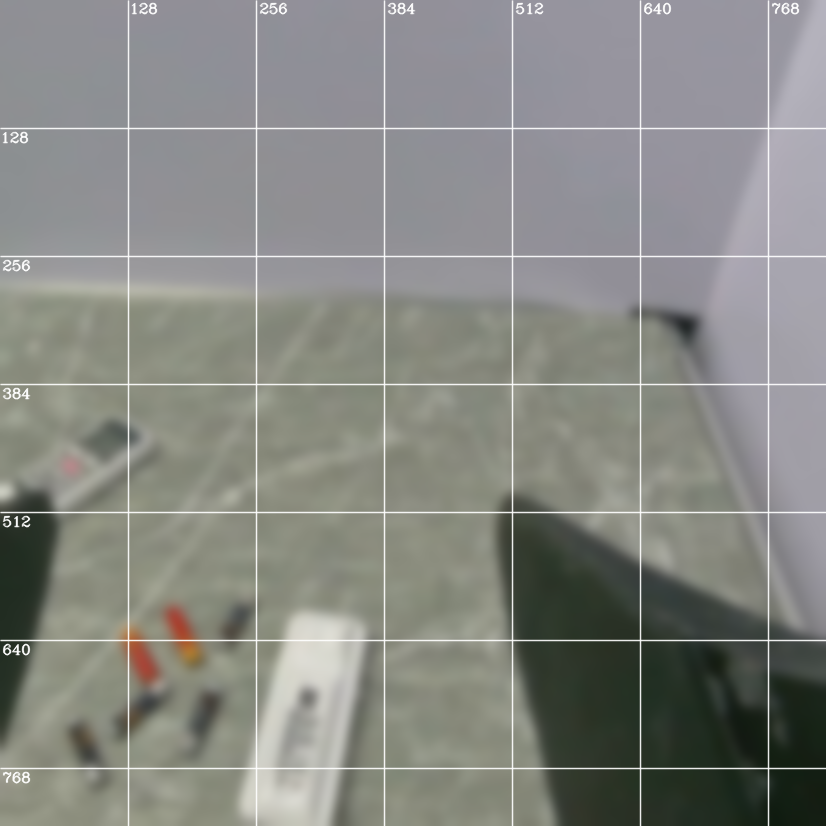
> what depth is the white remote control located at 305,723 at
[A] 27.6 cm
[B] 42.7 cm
B
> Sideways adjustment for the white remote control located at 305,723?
0.8 cm right.
